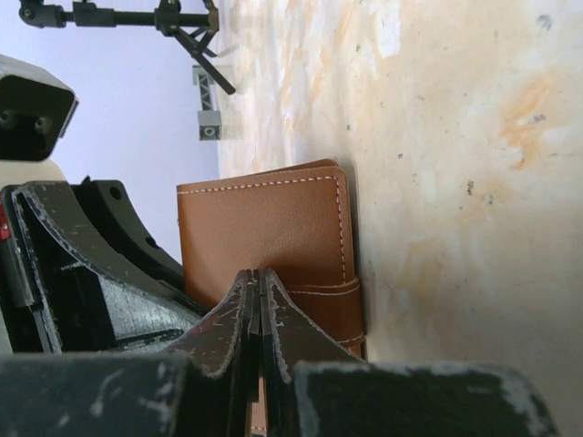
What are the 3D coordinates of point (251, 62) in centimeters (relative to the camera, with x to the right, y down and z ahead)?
(-3.1, -11.9, 30.0)

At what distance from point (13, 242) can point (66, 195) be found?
0.03 metres

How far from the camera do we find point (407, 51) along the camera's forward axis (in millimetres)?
101

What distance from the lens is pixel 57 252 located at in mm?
159

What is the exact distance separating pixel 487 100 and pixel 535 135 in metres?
0.01

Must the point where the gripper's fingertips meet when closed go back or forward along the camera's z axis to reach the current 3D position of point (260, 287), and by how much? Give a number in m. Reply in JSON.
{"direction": "back", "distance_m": 0.027}

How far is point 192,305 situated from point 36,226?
7.2cm

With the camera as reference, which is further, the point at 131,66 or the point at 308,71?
the point at 131,66

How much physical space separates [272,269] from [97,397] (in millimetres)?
114

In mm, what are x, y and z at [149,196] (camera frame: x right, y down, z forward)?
(-239, -38, 652)

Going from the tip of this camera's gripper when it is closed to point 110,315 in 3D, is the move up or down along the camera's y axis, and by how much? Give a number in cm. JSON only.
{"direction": "down", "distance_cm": 2.0}

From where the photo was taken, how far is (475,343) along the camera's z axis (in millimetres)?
86

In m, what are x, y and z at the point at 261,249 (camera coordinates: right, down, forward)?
(-0.011, 0.012, 0.149)

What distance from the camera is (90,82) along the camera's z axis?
2.076 feet

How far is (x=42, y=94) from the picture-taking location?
169 mm

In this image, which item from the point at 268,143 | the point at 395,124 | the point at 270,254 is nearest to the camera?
the point at 395,124

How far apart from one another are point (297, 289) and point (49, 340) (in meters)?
0.11

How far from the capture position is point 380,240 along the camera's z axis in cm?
12.4

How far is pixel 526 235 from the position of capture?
2.80 inches

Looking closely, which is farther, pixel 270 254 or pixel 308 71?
pixel 308 71

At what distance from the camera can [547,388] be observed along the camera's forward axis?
69 mm

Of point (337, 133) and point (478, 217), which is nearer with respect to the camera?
point (478, 217)

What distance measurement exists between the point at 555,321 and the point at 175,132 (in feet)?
2.19

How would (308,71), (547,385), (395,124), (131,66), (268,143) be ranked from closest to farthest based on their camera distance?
(547,385), (395,124), (308,71), (268,143), (131,66)

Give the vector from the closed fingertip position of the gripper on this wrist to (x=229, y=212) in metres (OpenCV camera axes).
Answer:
(-0.013, -0.024, 0.005)

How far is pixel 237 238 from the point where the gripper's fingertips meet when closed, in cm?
1.8

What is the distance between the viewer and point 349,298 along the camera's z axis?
0.14 meters
